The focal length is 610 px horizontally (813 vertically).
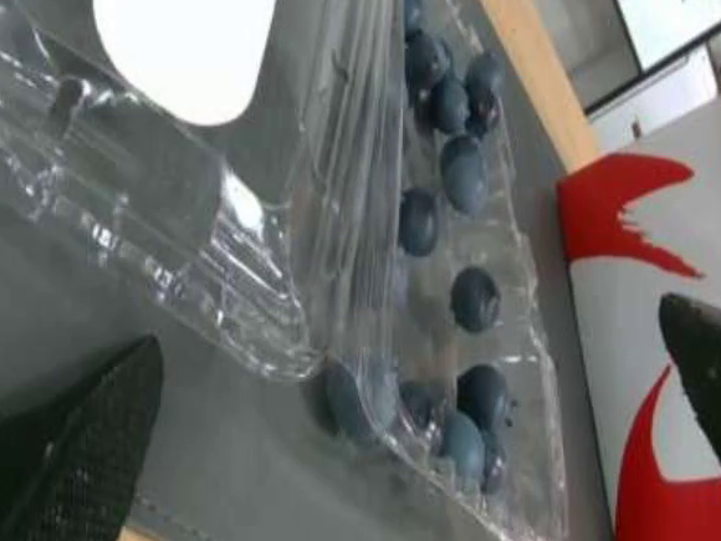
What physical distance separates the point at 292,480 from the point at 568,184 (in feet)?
1.298

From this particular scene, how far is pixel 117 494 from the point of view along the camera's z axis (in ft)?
0.330

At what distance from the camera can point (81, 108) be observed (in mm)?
122

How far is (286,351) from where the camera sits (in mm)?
151

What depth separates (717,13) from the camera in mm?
2274

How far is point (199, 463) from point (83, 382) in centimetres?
3.3

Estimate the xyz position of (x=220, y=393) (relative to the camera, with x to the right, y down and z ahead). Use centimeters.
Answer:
(-3.1, 2.1, 13.4)

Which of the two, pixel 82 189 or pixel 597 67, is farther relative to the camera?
pixel 597 67

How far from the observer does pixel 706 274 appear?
366 mm

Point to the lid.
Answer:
(131,54)

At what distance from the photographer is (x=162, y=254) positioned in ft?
0.425

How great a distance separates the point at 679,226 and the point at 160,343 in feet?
1.213

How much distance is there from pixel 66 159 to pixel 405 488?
0.391 ft

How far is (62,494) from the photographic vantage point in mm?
84

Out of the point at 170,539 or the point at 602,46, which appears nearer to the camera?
the point at 170,539

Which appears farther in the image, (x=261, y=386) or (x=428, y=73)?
(x=428, y=73)

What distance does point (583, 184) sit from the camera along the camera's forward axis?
1.552 feet

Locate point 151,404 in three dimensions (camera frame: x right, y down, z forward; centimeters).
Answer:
(-3.9, 1.9, 11.1)
